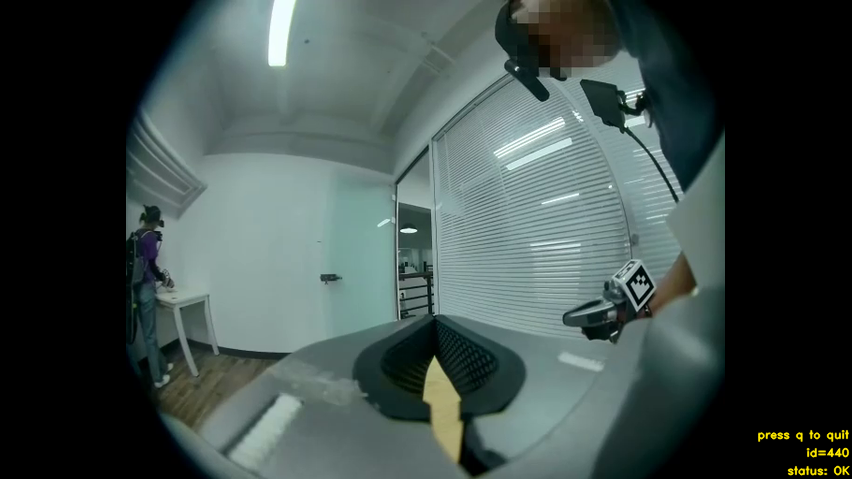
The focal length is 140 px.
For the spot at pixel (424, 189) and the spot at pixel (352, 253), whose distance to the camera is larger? The spot at pixel (424, 189), by depth.
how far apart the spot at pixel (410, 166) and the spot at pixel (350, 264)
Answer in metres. About 1.41 m, straight-line.
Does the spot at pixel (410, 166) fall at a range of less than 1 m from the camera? No.
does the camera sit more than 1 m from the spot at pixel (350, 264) Yes.
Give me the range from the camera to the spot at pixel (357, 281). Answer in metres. Maybe 1.58 m.
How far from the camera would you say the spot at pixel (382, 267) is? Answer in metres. Maybe 1.78 m.
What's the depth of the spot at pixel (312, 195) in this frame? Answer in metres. That's 1.38 m.
